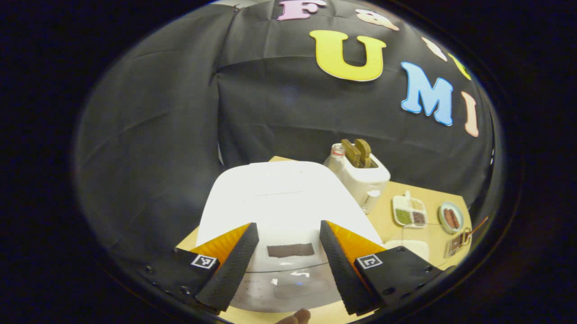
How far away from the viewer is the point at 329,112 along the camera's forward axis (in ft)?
1.945

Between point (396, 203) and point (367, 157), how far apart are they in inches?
10.20

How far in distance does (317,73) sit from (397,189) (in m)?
0.684

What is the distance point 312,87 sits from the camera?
21.84 inches

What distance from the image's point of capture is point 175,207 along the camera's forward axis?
1.869 feet

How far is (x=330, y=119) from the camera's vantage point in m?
0.608

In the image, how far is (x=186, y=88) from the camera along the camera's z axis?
48.0cm

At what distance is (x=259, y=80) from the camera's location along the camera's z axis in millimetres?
594

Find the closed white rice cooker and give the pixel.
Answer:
(281,198)

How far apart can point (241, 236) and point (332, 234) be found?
0.281 ft

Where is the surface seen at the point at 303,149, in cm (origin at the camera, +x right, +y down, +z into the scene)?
(7.0, -8.3, 70.6)

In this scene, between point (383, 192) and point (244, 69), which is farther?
point (244, 69)

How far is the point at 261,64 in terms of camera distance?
54.6cm

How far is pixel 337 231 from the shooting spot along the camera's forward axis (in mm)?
122

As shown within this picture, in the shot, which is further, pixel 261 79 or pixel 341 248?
pixel 261 79

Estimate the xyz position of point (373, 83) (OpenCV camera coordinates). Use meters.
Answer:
(0.364, -0.397, 0.452)

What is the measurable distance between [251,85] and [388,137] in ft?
2.422

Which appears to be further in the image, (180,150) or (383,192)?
(180,150)
